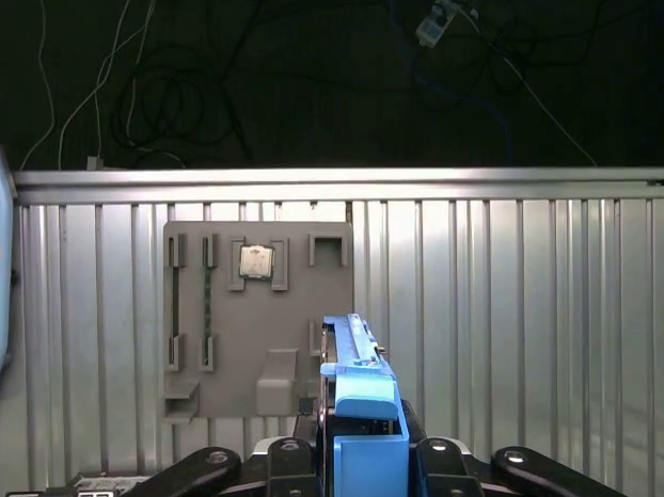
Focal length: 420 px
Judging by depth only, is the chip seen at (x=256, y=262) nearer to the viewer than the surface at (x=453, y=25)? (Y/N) Y
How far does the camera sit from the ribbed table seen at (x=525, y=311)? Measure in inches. ~19.1 in
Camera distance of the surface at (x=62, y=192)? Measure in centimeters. ~46.1 cm
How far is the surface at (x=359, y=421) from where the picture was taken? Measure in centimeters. ~12.5 cm
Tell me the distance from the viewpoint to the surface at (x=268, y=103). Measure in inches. ~50.8 in
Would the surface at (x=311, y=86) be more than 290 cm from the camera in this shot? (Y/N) N
